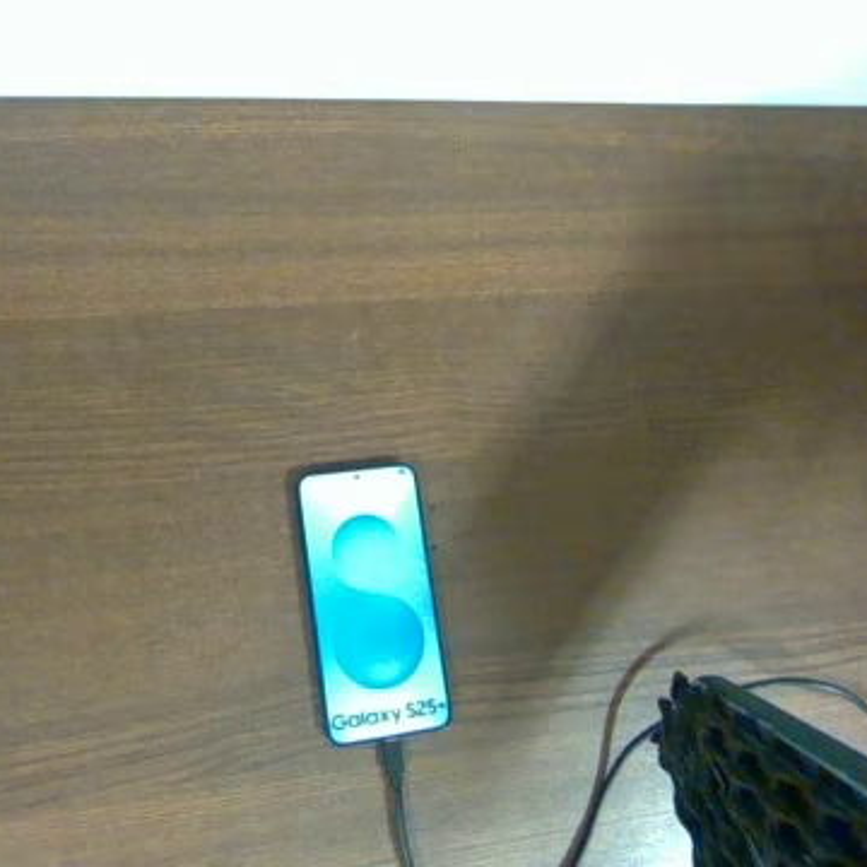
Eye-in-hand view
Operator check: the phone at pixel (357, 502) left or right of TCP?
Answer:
From what I can see, right.
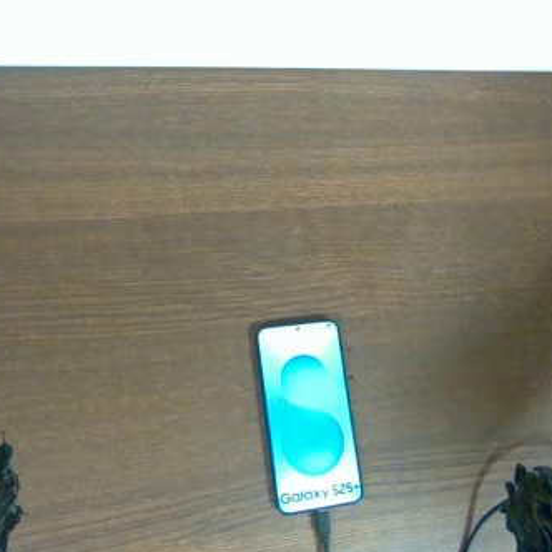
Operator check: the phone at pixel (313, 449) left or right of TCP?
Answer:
From what I can see, right.
